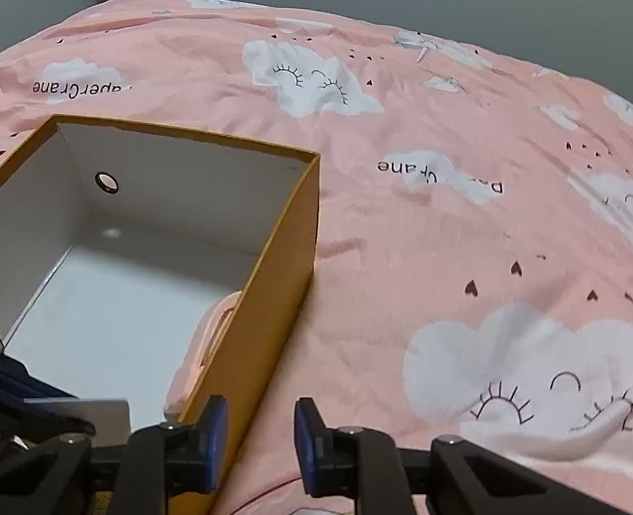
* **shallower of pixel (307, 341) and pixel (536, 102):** pixel (307, 341)
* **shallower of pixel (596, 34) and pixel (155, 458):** pixel (155, 458)
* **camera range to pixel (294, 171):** 28.5 cm
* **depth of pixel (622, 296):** 31.5 cm
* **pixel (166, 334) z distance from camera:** 31.2 cm
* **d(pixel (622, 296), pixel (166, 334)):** 36.4 cm
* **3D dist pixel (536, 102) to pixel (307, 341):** 85.9 cm
